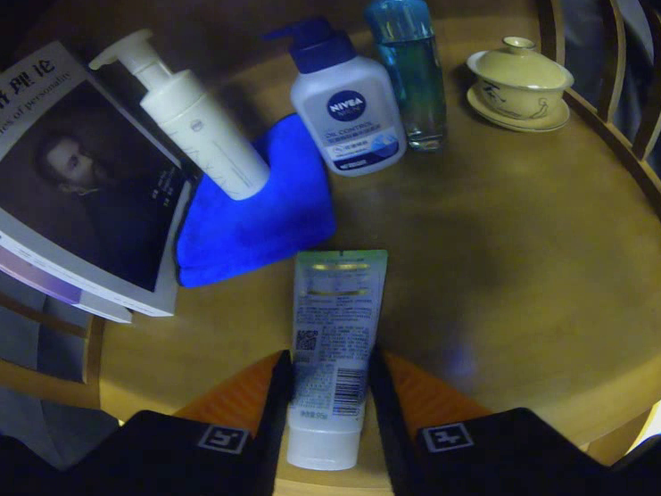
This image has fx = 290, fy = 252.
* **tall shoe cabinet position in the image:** Not in frame.
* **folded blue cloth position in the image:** column 257, row 219
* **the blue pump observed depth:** 0.151 metres.
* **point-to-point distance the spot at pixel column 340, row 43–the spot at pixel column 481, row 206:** 0.142 metres.
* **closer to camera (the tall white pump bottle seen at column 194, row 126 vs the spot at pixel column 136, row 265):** The tall white pump bottle seen at column 194, row 126.
